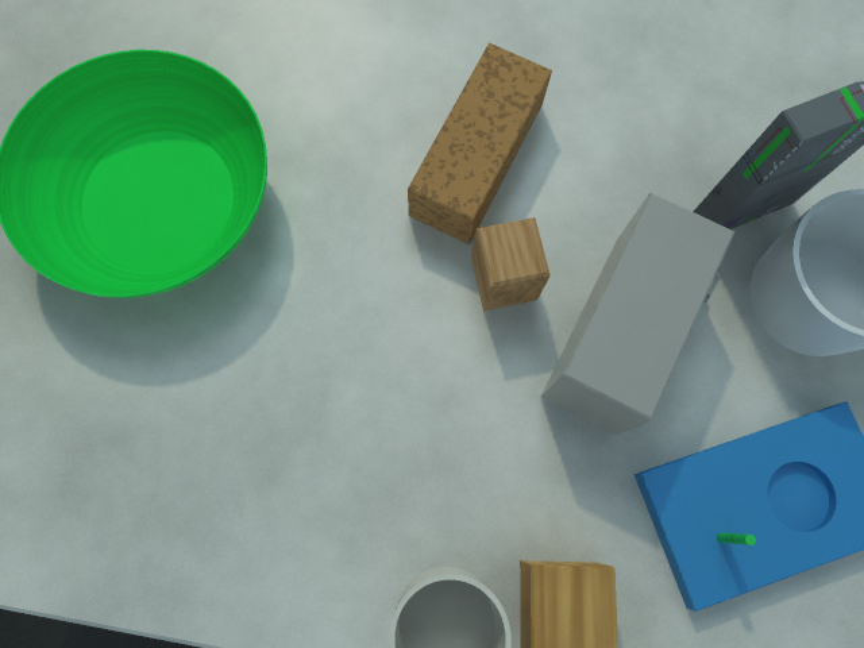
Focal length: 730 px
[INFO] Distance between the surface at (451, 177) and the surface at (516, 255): 5.0 cm
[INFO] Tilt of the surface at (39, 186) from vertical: 37°
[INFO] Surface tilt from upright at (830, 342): 3°
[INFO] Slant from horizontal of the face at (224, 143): 44°
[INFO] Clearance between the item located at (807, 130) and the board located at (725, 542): 9.6 cm
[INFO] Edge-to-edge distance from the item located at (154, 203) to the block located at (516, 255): 9.8 cm
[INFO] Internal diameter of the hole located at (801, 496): 3.1 cm
